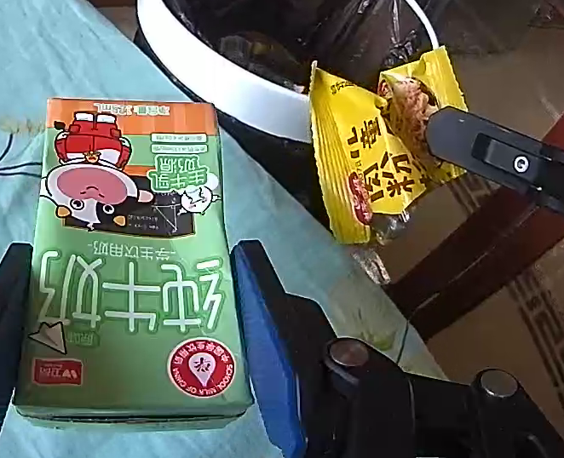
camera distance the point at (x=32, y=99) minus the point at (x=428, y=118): 2.0 inches
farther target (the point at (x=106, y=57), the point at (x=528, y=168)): the point at (x=106, y=57)
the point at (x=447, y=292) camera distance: 24.2 inches
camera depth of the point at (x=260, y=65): 15.9 inches
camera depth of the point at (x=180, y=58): 10.2 inches
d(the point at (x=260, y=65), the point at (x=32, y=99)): 8.6 inches
